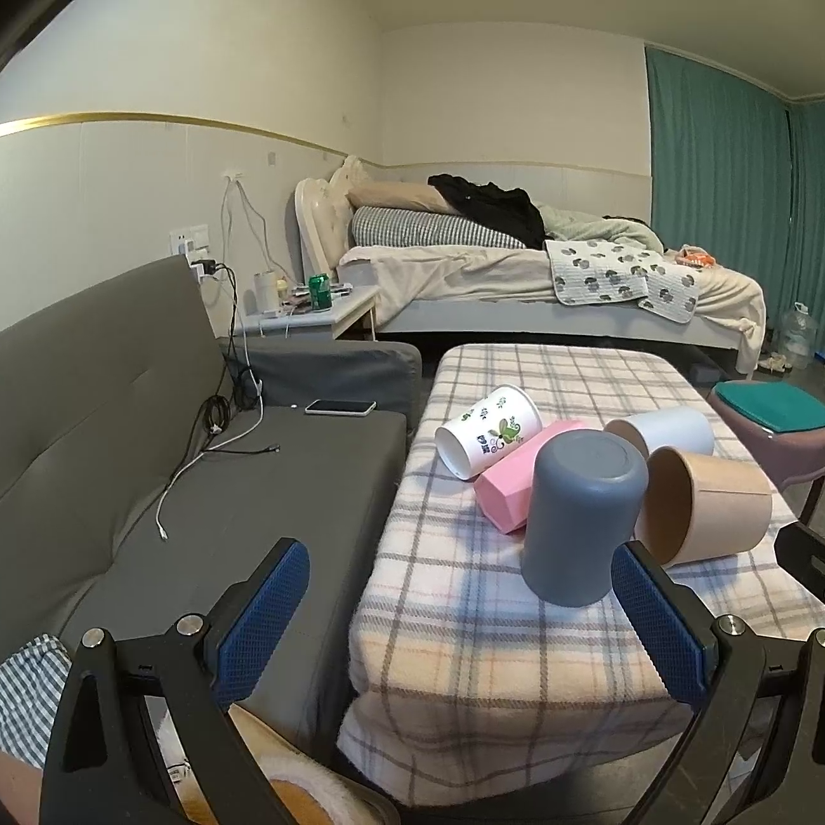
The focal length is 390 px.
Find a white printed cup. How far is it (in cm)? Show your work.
Pixel: (506, 419)
Edge pixels: (442, 461), (532, 401)
Size in pixels = sqrt((532 - 442)^2 + (461 - 401)^2) = 108 px
Physical size: about 10.0 cm
Depth = focal length * physical size / size in pixels = 390 * 10.0 / 108 = 36.1 cm
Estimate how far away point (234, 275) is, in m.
1.06
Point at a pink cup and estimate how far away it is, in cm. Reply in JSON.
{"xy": [503, 488], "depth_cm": 27.5}
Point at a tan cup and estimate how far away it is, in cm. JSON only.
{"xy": [704, 505], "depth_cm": 21.1}
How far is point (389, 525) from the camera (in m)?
0.31
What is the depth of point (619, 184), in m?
2.40
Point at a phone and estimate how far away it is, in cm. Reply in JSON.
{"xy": [320, 408], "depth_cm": 90.7}
